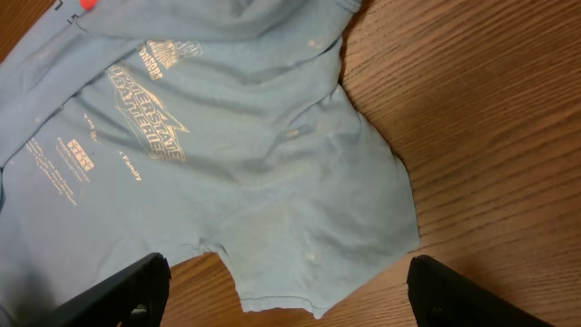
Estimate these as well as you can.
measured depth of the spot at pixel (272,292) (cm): 31.6
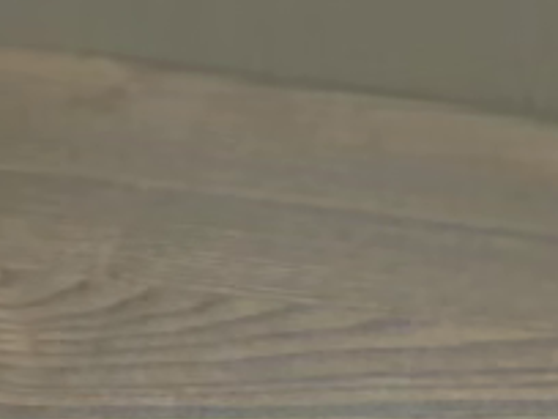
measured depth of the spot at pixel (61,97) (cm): 53.9
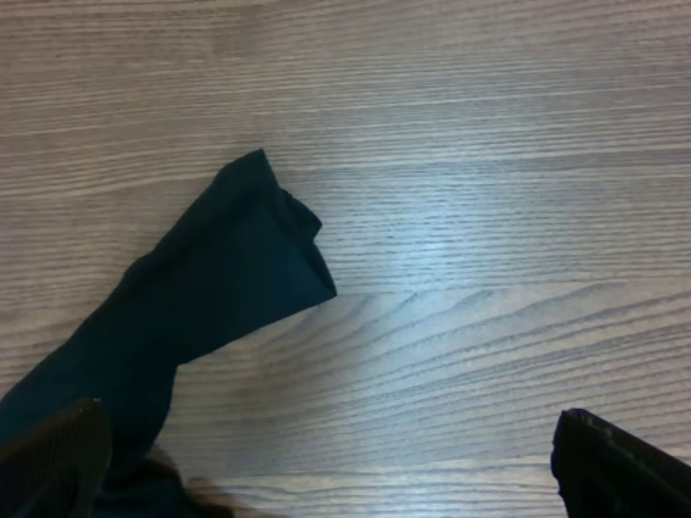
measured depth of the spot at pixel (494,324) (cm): 33.1
